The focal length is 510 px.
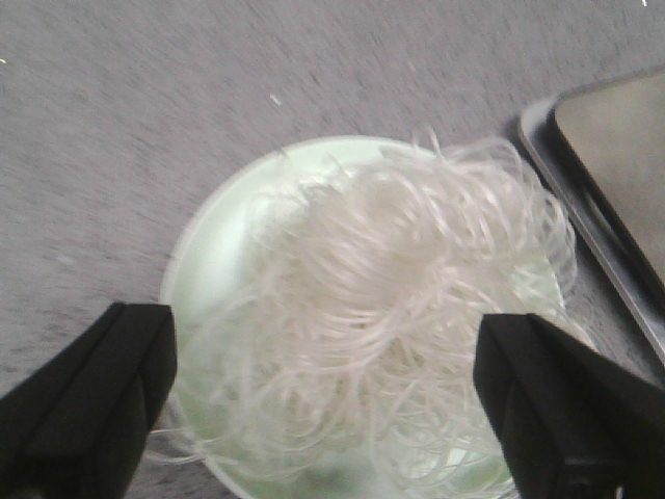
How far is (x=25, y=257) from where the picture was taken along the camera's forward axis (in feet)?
0.77

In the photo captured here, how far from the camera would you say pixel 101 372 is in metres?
0.08

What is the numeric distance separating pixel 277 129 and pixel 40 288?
0.455ft

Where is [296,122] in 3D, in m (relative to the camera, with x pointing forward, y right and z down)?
(0.284, -0.021, -0.058)

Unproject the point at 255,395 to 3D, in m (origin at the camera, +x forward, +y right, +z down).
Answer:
(0.219, -0.034, 0.072)

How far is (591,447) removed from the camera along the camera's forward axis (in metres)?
0.07

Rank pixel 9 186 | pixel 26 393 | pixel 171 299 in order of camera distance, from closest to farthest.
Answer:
pixel 26 393 < pixel 171 299 < pixel 9 186

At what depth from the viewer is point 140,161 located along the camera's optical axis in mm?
262

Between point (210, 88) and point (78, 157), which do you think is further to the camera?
point (210, 88)

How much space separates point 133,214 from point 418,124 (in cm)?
16.3

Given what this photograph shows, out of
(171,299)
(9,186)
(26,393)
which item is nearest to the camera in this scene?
(26,393)

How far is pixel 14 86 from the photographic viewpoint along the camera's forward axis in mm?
273

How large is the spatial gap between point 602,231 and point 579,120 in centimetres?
5.9

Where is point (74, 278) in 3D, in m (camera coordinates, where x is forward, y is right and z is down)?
(0.233, -0.118, 0.023)

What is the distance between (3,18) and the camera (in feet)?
0.96

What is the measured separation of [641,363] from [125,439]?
25.3 centimetres

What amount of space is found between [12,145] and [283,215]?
14.0 cm

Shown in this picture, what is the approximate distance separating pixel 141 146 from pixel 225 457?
0.16 metres

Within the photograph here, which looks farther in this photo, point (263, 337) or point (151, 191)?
point (151, 191)

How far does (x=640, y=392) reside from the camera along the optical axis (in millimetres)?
76

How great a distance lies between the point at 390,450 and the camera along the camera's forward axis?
21.7 centimetres

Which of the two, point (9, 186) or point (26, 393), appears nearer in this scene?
point (26, 393)

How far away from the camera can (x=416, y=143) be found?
0.29 meters
